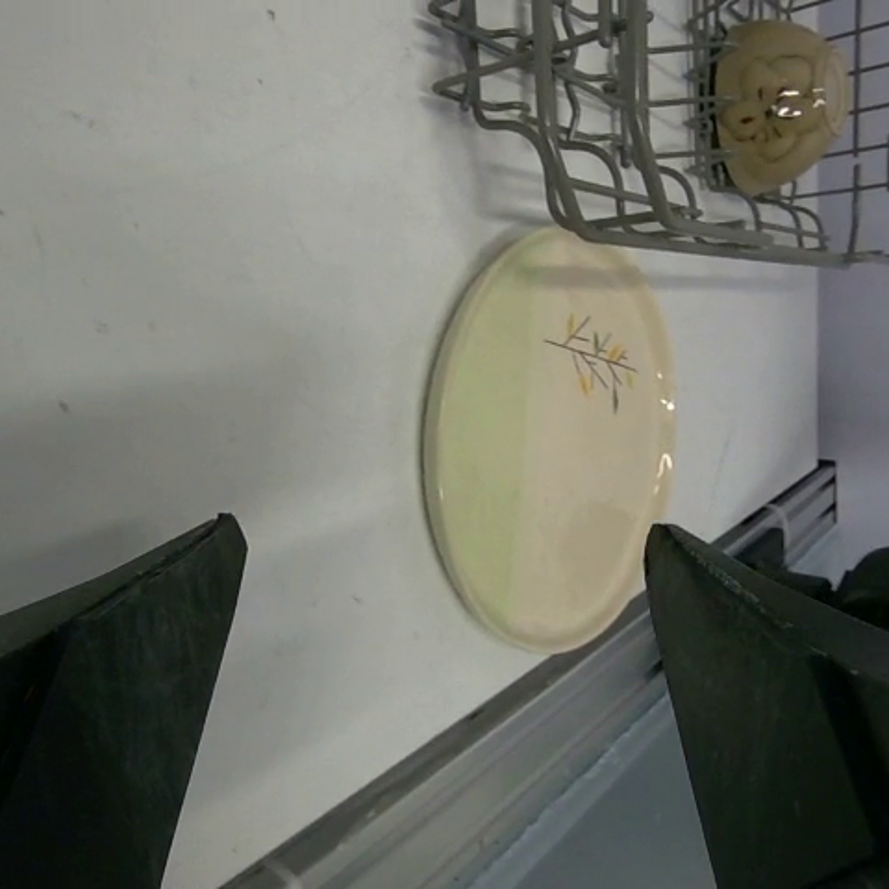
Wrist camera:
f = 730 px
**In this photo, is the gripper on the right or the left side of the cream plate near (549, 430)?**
left

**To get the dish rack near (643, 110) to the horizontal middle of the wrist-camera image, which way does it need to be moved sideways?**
left

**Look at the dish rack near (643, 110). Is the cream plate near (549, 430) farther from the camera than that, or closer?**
farther

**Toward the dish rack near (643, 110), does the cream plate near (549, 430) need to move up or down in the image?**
up

